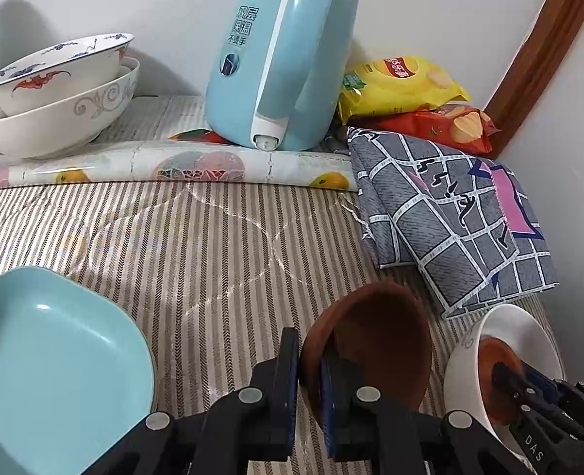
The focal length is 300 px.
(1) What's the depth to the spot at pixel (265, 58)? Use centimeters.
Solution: 22 cm
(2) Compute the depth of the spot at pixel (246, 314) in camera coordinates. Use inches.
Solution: 8 in
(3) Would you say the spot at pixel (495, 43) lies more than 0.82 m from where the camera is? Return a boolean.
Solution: false
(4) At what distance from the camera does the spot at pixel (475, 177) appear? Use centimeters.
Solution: 28 cm
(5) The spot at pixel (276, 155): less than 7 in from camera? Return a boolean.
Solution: false
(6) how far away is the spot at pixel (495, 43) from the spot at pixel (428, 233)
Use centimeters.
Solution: 44 cm
